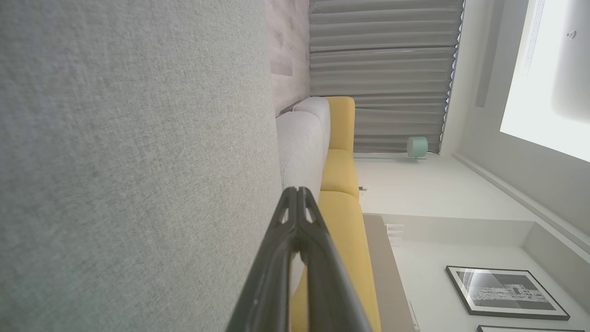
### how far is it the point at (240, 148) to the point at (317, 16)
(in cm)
361.8

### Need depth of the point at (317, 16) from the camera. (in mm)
3089

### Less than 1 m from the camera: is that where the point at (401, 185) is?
No.

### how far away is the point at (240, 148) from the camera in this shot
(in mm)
236

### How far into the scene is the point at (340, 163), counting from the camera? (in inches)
92.4

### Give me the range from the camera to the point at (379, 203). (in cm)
218.4

